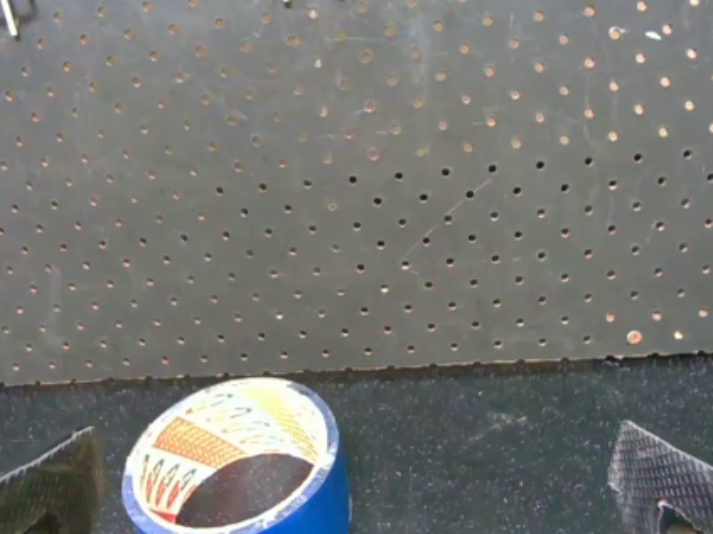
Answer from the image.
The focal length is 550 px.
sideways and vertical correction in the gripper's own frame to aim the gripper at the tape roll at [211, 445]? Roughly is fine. Go 8cm to the left and 14cm down.
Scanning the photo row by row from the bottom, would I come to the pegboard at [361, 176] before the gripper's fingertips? No.
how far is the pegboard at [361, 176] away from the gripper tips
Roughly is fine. I estimate 22cm.
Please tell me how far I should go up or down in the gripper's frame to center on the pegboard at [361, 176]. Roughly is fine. Move the gripper 3cm down.
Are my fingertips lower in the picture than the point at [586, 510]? No.
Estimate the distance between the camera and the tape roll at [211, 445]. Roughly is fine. Depth: 28cm.
